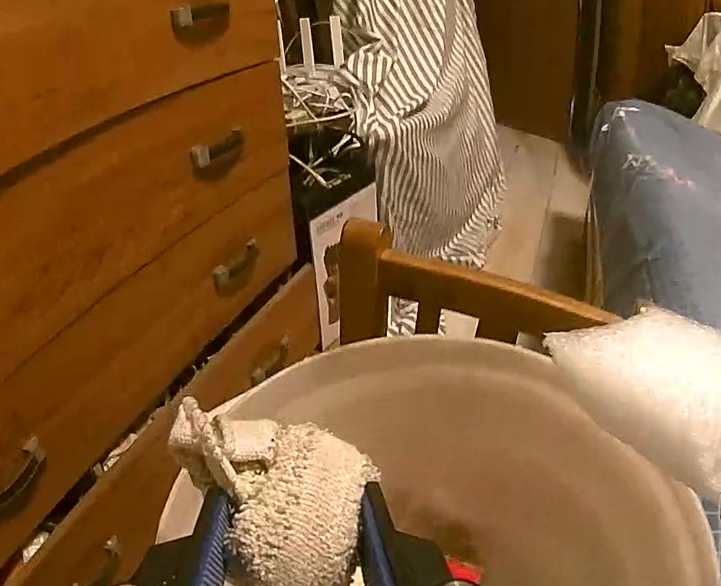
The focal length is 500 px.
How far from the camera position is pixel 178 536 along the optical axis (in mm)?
167

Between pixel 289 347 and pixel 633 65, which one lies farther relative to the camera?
pixel 633 65

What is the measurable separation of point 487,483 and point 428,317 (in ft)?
0.451

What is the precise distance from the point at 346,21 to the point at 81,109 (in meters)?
0.869

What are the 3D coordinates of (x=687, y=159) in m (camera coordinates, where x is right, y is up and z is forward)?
(0.580, 0.262, 0.722)

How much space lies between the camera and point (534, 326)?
1.101ft

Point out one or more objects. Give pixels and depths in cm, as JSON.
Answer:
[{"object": "white bin", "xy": [574, 432], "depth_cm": 24.0}, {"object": "balled beige knitted cloth", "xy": [290, 504], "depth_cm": 10.0}]

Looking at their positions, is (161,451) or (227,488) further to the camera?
(161,451)

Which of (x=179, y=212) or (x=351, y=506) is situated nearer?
(x=351, y=506)

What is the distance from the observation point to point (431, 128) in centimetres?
112.4

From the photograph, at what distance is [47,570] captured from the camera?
42.9 cm

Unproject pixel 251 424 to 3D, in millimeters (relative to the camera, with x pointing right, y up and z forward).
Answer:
(-27, -33, 121)

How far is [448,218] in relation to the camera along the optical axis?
1.269 m

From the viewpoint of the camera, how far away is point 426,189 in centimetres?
113.5

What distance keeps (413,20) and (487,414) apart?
111.3 cm

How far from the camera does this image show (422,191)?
1129mm

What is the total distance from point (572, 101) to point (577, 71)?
6.27 inches

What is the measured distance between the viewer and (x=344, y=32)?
1.073m
